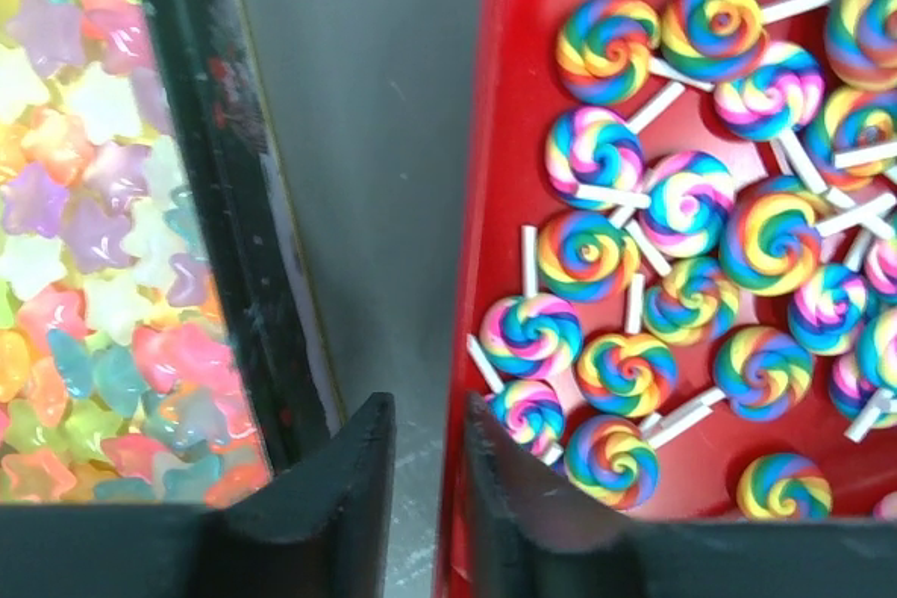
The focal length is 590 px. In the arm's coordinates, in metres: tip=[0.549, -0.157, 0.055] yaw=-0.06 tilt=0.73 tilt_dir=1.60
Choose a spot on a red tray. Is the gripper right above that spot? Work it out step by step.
Red tray: pixel (528, 0)
Going straight down, the gripper lands at: (433, 379)
Error right in the picture ≈ 0.026 m
Error up in the picture ≈ 0.104 m
Picture right, in the arm's axes = (cos(yaw), sin(yaw)) = (cos(-0.06), sin(-0.06)) = (0.998, -0.060)
Picture up, in the arm's axes = (-sin(yaw), cos(yaw)) = (0.060, 0.998)
Move = error right × picture right + error up × picture up = 0.026 × (0.998, -0.060) + 0.104 × (0.060, 0.998) = (0.032, 0.102) m
Goal = tip + move = (0.549, -0.157) + (0.032, 0.102) = (0.581, -0.055) m
Length of the move = √(0.032² + 0.102²) = 0.107 m
Lined up (within 0.02 m)? 0.107 ≥ 0.02, so no
